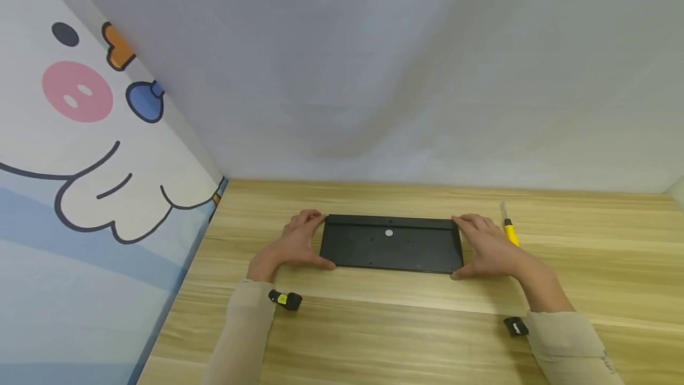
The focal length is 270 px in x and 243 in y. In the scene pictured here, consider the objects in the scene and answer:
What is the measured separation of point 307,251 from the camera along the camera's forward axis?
0.499 metres

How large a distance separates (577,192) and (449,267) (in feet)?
1.042

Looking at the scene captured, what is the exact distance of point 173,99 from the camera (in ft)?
1.734

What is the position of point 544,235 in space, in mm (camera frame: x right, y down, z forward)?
(402, 94, 554)

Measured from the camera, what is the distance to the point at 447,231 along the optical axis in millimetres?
566

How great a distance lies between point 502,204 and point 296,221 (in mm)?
443

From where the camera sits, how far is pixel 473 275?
0.488m

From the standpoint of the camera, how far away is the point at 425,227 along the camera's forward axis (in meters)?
0.566

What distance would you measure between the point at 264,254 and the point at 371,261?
206mm

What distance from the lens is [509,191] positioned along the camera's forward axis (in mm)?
592

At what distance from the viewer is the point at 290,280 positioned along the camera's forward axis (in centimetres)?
53.2

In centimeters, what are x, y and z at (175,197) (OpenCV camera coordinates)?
(-34.8, 0.9, 55.4)

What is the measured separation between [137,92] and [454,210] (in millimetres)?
649

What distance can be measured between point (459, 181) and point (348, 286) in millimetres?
348

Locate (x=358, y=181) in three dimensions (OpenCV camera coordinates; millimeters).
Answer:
(28, -31, 644)

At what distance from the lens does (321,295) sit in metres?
0.507

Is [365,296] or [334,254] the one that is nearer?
[365,296]

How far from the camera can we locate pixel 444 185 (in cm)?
62.1

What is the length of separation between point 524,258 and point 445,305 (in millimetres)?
162

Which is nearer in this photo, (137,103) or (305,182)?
(137,103)

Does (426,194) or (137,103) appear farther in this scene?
(426,194)
